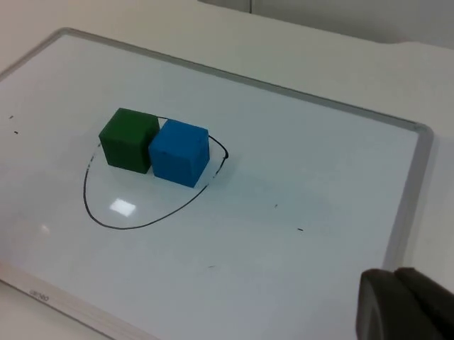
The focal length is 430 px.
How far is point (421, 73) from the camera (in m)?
0.631
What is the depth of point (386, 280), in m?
0.107
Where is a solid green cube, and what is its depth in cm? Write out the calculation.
Location: (130, 131)
Endpoints: (120, 167), (134, 111)
Apparent size = sqrt((134 - 120)**2 + (167 - 111)**2) = 58 px
Real size ~ 6.5 cm
Depth = focal length * real size / apparent size = 430 * 6.5 / 58 = 48.2 cm
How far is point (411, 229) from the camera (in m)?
0.450
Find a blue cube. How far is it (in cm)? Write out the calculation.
Location: (179, 149)
Endpoints: (170, 180), (188, 124)
Apparent size = sqrt((188 - 170)**2 + (180 - 124)**2) = 59 px
Real size ~ 6.6 cm
Depth = focal length * real size / apparent size = 430 * 6.6 / 59 = 48.1 cm
